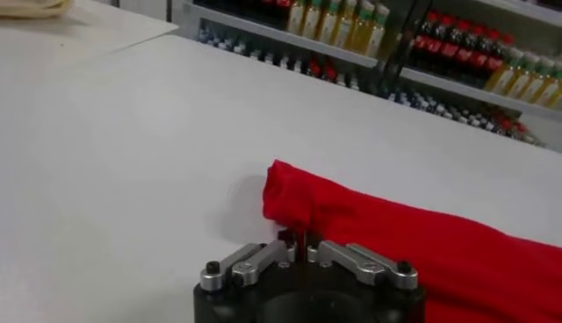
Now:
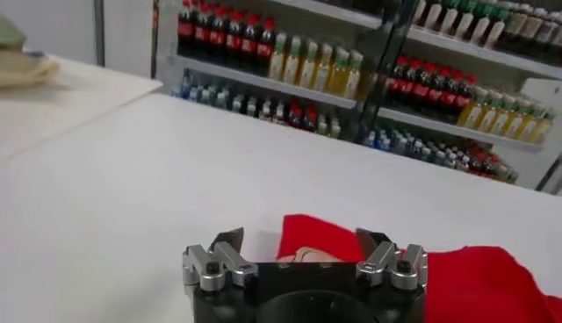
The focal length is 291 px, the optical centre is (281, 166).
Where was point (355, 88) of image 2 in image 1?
[378, 45]
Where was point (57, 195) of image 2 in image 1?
[73, 119]
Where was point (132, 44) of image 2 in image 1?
out of view
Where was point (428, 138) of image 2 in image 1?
[451, 103]
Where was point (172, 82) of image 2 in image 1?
[188, 34]
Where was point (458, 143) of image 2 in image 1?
[484, 110]
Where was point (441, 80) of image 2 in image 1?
[472, 39]
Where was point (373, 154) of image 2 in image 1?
[393, 107]
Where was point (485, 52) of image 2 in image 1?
[528, 7]
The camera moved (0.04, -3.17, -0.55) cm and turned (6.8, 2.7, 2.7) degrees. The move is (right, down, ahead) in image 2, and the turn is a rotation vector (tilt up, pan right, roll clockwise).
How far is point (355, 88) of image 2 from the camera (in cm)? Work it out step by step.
Match in image 1: (378, 45)
Lens distortion: small
Corrected for the turn = (378, 45) rotated by (-6.8, -2.7, -2.7) degrees = (355, 81)
Parallax in y = 81 − 88 = -7 px, too small to triangulate
Estimated depth ≈ 134.2 cm
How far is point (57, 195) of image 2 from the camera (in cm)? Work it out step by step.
Match in image 1: (73, 119)
Lens distortion: small
Corrected for the turn = (73, 119) rotated by (-6.8, -2.7, -2.7) degrees = (53, 163)
Parallax in y = 163 − 195 = -32 px
Pixels from centre = 163 − 166 = -3 px
Depth = (focal length × move down − pixels from centre × move ahead) ÷ parallax = (291 × (-3.17) − (-3) × (-0.55)) ÷ (-32) = (-922.47 − 1.65) ÷ (-32) = -924.12 ÷ (-32) = 28.9 cm
